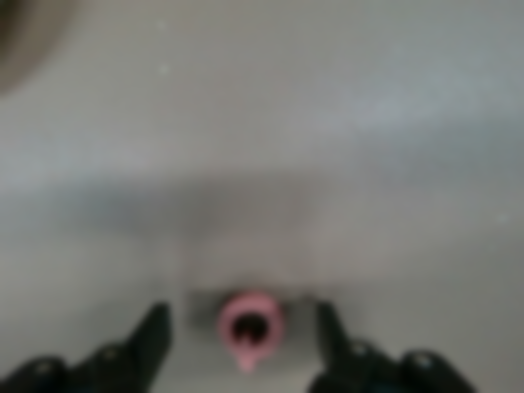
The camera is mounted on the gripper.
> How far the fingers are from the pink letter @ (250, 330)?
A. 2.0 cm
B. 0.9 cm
B
